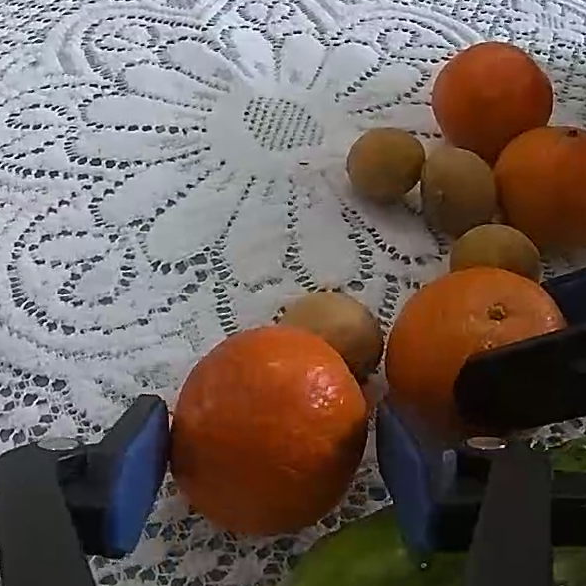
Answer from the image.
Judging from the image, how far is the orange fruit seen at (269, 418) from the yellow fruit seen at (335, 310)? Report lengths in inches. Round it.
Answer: 2 inches.
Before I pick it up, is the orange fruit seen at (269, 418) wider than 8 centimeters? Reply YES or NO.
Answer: NO.
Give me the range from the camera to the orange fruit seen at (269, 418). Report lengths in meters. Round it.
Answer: 0.14 meters.
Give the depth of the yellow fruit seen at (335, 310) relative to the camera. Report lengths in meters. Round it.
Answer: 0.19 meters.
